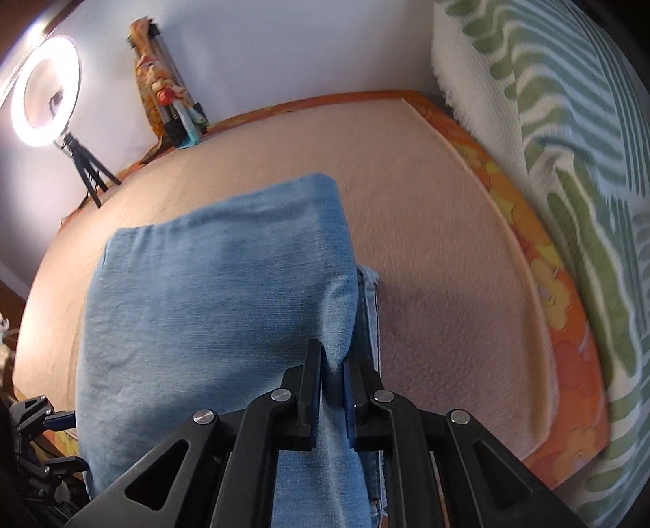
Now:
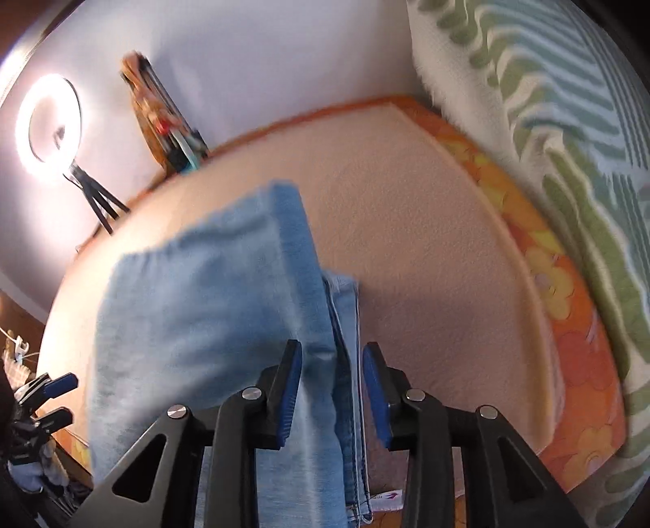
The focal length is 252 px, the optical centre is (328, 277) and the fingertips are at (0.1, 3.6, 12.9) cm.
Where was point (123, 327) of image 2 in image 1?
[118, 311]
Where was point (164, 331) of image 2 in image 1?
[169, 319]
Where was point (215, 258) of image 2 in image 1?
[236, 243]
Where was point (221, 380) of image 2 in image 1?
[240, 378]
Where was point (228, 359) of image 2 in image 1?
[248, 355]
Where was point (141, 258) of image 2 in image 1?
[141, 235]
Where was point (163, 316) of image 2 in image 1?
[168, 302]
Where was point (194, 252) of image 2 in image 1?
[208, 234]
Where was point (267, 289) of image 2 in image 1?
[297, 280]
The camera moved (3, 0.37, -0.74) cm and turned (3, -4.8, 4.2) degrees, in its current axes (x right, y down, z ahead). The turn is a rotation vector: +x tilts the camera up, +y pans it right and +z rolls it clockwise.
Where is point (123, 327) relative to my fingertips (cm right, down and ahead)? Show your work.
Match in image 1: (118, 311)
Lens distortion: too large to triangulate
Depth ≈ 17.3 cm
Right of the camera ≈ -19.1 cm
Down from the camera ≈ 4.6 cm
From the fingertips = (right, down, depth) − fingertips = (-19.1, 4.6, 17.3) − (0.1, 3.6, 12.9) = (-19.2, 1.0, 4.4) cm
Between the fingers? no
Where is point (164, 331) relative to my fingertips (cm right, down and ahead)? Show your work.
Match in image 1: (169, 319)
Lens distortion: too large to triangulate
Depth ≈ 15.8 cm
Right of the camera ≈ -12.4 cm
Down from the camera ≈ 4.0 cm
From the fingertips = (right, down, depth) − fingertips = (-12.4, 4.0, 15.8) − (0.1, 3.6, 12.9) = (-12.5, 0.4, 2.9) cm
Between the fingers? no
